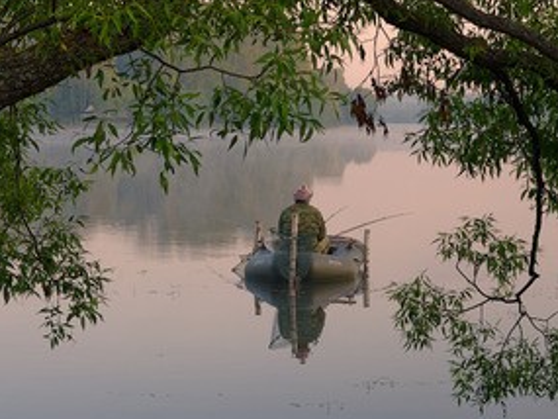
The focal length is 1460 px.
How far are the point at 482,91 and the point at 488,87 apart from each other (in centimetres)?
16

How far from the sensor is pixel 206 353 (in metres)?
25.4

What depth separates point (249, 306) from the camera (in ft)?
103

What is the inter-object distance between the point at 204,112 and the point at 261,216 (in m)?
48.5

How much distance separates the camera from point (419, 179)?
75936 millimetres

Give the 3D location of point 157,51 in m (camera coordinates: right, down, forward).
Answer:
(-0.61, -0.81, 7.68)

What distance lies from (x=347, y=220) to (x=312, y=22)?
41.4 metres

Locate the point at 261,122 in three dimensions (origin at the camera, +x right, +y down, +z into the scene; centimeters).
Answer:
(-8, -41, 689)

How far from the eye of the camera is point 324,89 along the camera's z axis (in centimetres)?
714

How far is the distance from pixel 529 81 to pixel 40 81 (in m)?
3.98

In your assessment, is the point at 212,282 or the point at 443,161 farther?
the point at 212,282

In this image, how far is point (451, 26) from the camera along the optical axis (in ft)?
33.1

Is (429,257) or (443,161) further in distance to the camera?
(429,257)

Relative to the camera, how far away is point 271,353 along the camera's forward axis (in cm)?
2550

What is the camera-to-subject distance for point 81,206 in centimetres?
5712

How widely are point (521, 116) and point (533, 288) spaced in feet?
58.9

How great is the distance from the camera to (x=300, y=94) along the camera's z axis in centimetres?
707

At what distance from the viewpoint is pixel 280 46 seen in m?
7.55

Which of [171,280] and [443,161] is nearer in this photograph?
[443,161]

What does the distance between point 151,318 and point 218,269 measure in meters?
8.55

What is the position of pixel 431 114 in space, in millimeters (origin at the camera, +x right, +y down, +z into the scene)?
(1272, -795, 12160)
